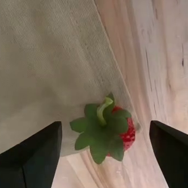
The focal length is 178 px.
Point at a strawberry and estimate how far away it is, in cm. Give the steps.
Position in the image: (107, 130)
Endpoints: (84, 113), (125, 150)
Apparent size = sqrt((125 - 84)**2 + (150 - 113)**2) = 55 px
Physical size ~ 3.8 cm
Distance from the camera = focal length * physical size / apparent size = 178 * 3.8 / 55 = 12.3 cm
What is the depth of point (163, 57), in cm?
10.9
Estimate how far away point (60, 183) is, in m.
0.173
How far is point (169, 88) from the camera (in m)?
0.121
